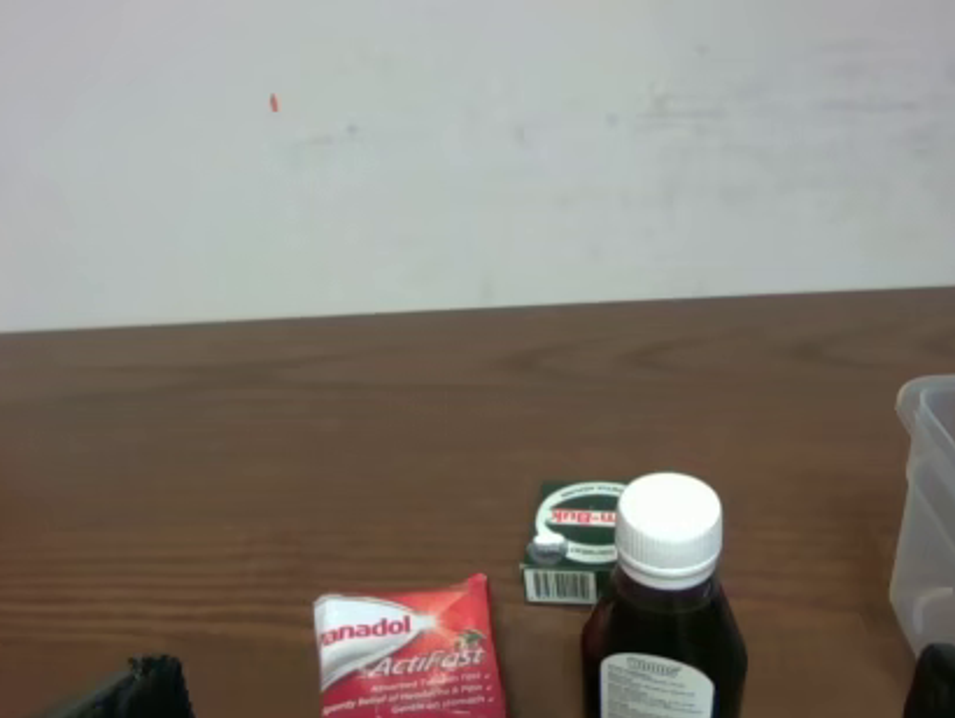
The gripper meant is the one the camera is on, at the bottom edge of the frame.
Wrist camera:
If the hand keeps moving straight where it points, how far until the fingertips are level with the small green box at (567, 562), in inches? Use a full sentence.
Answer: Projected onto the approach axis, the distance from the fingertips to the small green box at (567, 562) comes to 7.6 inches.
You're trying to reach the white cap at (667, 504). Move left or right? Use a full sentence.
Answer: From the hand's current position, the white cap at (667, 504) is to the right.
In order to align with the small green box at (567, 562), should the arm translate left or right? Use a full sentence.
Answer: Compared with the jaws, the small green box at (567, 562) is off to the right.
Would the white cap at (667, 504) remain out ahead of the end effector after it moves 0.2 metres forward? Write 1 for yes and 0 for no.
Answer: 0
